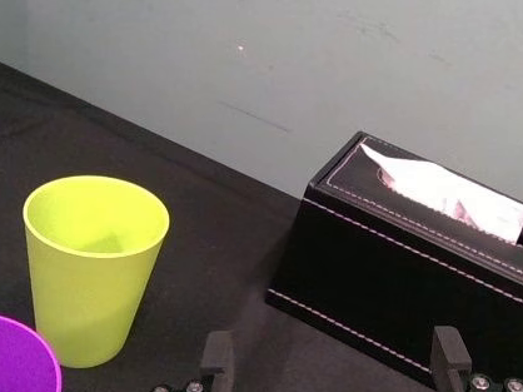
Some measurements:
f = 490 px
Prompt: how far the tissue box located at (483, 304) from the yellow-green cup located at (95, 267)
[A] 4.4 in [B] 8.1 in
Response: [B]

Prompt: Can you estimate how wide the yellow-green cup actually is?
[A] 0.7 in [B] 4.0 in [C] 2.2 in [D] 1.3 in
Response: [C]

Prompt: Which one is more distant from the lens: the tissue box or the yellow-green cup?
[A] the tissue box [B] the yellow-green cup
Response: [A]

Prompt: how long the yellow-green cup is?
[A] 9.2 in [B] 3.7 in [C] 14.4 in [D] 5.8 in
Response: [B]

